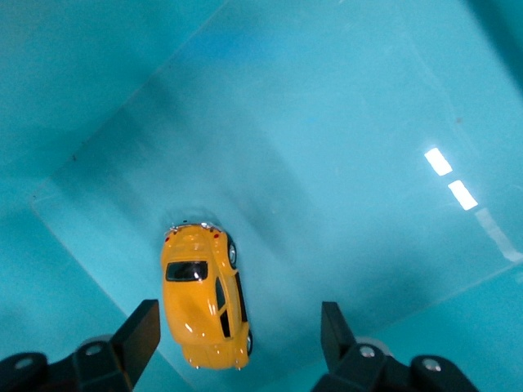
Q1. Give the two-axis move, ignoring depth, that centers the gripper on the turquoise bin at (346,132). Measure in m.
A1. 0.058 m right / 0.094 m up

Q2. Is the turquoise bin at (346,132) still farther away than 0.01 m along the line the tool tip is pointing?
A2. Yes

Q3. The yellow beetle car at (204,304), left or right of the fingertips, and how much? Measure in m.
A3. 0.022 m left

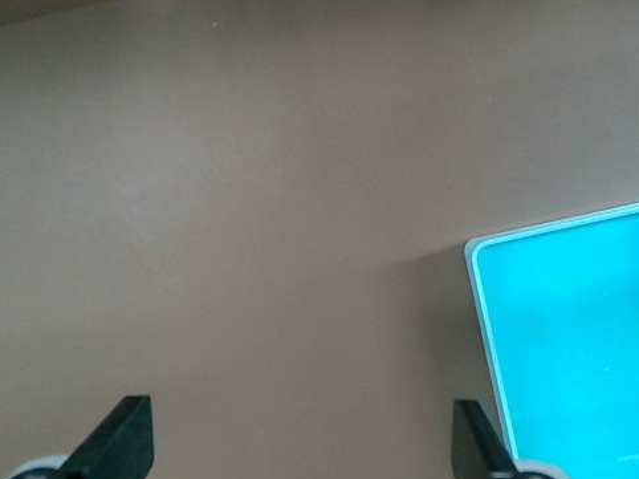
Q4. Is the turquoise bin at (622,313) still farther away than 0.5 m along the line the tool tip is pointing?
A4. No

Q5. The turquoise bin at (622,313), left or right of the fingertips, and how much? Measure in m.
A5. 0.290 m right

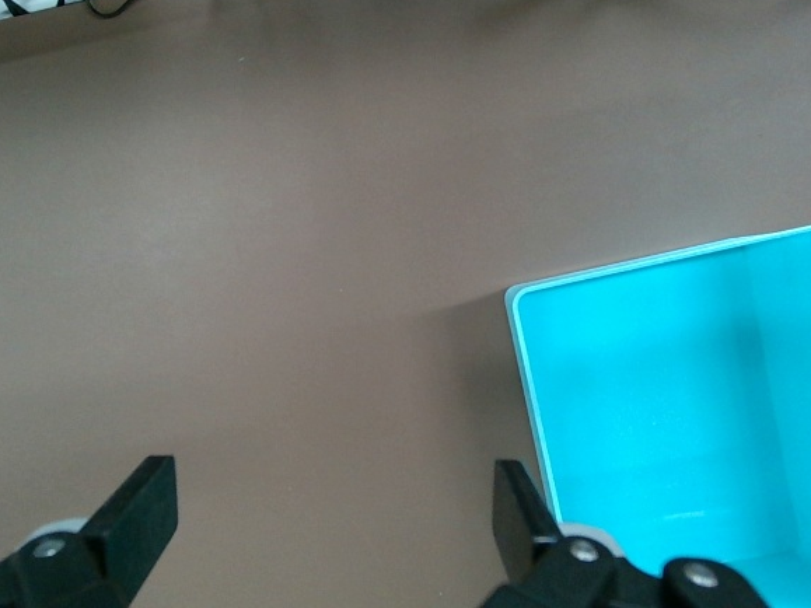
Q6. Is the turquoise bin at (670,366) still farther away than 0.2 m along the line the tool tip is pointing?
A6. Yes

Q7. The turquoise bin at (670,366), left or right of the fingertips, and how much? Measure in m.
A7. 0.288 m right

